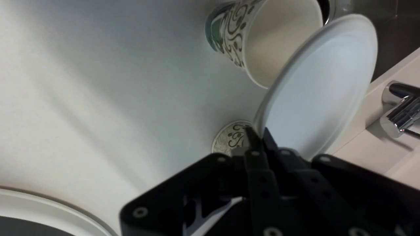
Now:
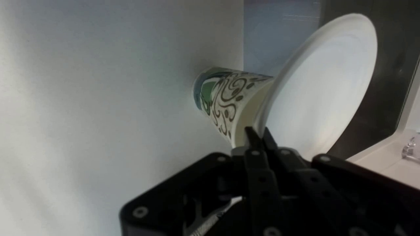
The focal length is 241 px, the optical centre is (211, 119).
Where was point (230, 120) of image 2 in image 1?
[239, 50]
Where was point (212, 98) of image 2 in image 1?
[221, 35]
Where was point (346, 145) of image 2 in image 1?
[393, 48]
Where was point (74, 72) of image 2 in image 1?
[96, 48]
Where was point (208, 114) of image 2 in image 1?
[223, 53]
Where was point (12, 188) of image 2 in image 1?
[86, 156]
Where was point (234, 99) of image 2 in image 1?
[239, 28]
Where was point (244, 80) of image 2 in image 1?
[246, 6]
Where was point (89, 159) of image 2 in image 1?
[135, 121]
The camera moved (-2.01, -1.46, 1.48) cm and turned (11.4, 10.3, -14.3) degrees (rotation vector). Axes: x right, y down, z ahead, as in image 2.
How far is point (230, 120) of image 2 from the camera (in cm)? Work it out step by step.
Match in image 1: (239, 50)
Lens distortion: small
With the camera's turn undone = (239, 50) rotated by (-11.4, -10.3, 14.3) degrees = (205, 103)
Parallax in x = 205 − 230 = -25 px
Pixels from centre = 205 − 211 = -6 px
Depth = (focal length × move right − pixels from centre × move ahead) ÷ parallax = (241 × (-2.01) − (-6) × 1.48) ÷ (-25) = (-484.41 − (-8.88)) ÷ (-25) = -475.53 ÷ (-25) = 19.0 cm
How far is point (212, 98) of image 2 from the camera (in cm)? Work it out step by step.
Match in image 1: (221, 35)
Lens distortion: small
With the camera's turn undone = (221, 35) rotated by (-11.4, -10.3, 14.3) degrees = (192, 85)
Parallax in x = 192 − 212 = -20 px
Pixels from centre = 192 − 211 = -19 px
Depth = (focal length × move right − pixels from centre × move ahead) ÷ parallax = (241 × (-2.01) − (-19) × 1.48) ÷ (-20) = (-484.41 − (-28.12)) ÷ (-20) = -456.29 ÷ (-20) = 22.8 cm
